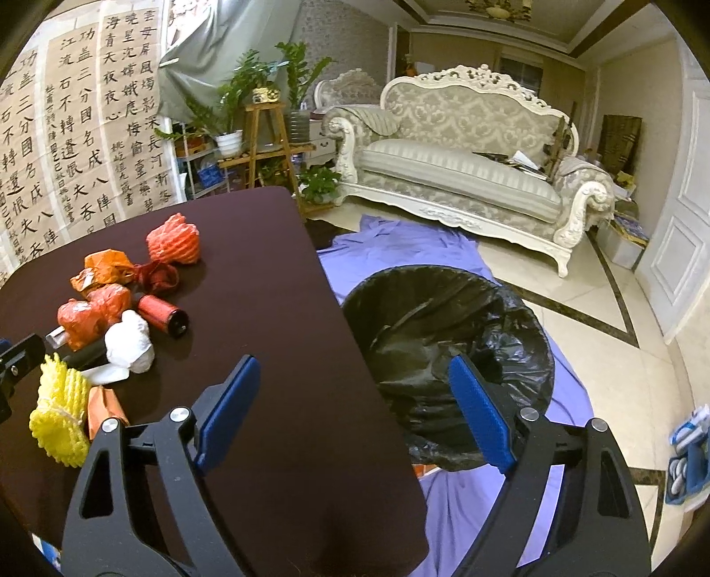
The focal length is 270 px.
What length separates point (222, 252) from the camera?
0.279m

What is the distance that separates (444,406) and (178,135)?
57.25 inches

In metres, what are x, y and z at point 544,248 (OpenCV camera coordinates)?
(1.096, -0.224, 1.313)

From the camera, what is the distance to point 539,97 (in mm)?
3264

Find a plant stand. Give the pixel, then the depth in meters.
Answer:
(266, 147), 1.320 meters

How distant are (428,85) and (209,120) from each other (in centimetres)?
165.2

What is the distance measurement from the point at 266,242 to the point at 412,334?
25.6cm

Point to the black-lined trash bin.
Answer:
[448, 355]

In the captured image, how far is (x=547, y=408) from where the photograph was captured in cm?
20.8

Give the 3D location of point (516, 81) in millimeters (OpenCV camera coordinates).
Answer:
(3020, -3885, 3375)

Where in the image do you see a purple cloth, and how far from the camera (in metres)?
(400, 249), 1.436 metres

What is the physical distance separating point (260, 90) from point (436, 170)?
41.93 inches

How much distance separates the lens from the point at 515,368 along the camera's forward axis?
0.935ft

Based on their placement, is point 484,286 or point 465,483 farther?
point 465,483

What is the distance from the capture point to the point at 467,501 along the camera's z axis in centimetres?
49.6

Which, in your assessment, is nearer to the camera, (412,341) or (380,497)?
(380,497)

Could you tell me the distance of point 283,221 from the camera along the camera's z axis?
338 mm

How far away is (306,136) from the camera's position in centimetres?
138.6

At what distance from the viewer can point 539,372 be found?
0.254 m

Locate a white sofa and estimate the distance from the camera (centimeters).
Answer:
(466, 178), 133.2 centimeters

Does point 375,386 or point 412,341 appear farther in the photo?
point 412,341
